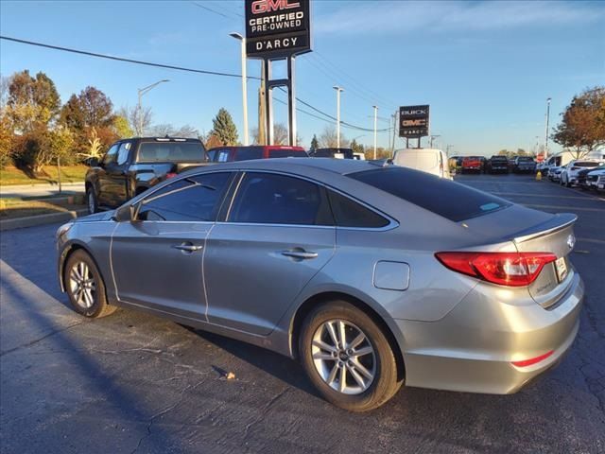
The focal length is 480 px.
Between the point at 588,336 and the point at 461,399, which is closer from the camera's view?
the point at 461,399

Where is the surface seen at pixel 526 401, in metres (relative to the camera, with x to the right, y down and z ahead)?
(1.51, 1.18, 3.28)

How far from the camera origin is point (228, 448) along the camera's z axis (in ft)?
9.40

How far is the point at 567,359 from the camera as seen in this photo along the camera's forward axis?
388 cm

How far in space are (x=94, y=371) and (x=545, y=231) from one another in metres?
3.54

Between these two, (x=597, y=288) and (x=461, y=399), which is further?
(x=597, y=288)

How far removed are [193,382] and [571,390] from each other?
9.00 ft

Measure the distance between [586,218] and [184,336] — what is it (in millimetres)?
11622

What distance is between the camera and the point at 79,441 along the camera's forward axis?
9.78 feet

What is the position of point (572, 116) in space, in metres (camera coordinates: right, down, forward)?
(25.48, -10.40, 45.78)

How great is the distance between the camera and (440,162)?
49.9ft

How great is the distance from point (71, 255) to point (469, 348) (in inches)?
169

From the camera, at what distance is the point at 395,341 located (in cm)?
298

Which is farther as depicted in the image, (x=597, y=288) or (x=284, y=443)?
(x=597, y=288)

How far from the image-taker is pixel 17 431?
3105mm

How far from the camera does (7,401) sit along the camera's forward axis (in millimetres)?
3512

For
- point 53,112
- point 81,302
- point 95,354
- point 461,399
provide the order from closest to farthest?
point 461,399 < point 95,354 < point 81,302 < point 53,112

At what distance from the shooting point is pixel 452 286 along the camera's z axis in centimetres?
274

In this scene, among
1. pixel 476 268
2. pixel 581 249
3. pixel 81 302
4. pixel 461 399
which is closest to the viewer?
pixel 476 268

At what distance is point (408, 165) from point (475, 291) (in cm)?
1337

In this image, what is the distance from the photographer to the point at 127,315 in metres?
5.30

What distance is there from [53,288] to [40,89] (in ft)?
179

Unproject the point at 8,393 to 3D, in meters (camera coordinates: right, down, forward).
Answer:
(-2.19, 1.24, 3.61)
